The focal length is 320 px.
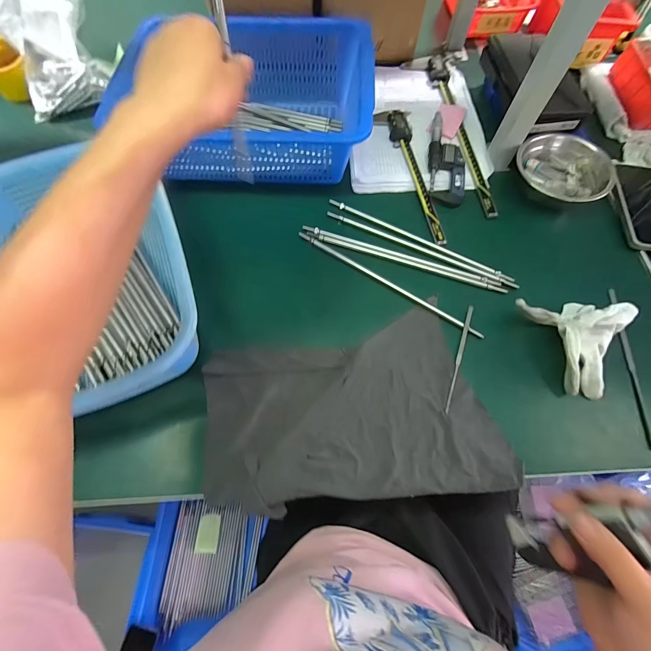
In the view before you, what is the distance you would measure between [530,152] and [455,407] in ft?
1.28

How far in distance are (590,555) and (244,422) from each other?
11.85 inches

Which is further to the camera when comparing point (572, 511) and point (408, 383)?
point (408, 383)

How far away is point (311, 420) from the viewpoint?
14.13 inches

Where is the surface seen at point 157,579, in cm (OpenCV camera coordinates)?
(-42.4, 64.1, 80.9)

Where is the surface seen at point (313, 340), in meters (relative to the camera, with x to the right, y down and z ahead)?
(-0.015, 0.019, 0.388)

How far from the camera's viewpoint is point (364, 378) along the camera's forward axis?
375mm

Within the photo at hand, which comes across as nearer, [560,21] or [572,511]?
[572,511]

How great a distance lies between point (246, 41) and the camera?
0.51 m

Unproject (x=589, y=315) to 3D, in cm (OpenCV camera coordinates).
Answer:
(29.4, -1.1, 35.7)

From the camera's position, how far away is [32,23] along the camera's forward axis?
0.53 m

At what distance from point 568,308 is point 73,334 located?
0.50 m

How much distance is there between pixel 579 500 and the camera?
233 mm

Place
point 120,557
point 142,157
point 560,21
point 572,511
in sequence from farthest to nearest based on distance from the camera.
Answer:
point 120,557 → point 560,21 → point 572,511 → point 142,157

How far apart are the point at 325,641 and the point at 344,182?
511 mm

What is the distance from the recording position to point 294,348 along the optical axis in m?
0.39

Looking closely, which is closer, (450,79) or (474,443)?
(474,443)

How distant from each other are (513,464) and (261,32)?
2.292 feet

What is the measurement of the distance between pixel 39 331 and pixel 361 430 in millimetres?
288

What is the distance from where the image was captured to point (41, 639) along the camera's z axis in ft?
0.43

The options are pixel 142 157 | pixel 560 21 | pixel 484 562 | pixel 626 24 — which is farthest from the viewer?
pixel 626 24

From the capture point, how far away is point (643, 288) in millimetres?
425

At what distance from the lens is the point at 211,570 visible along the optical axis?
0.85 metres
